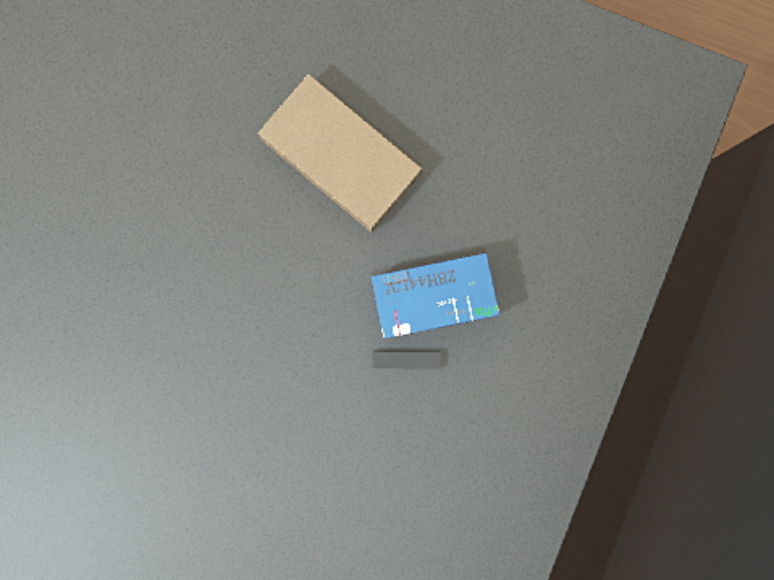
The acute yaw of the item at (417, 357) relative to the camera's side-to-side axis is 0°.
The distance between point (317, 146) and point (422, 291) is 20.5 centimeters.
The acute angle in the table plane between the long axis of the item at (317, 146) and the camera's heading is 53°.
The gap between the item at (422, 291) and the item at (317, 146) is 5.4 centimeters.
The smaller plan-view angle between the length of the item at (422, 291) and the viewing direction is 76°.
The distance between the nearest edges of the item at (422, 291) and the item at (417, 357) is 1.5 centimeters.
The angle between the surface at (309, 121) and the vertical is 90°.
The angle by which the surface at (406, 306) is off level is 0°.
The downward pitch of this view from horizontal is 86°.
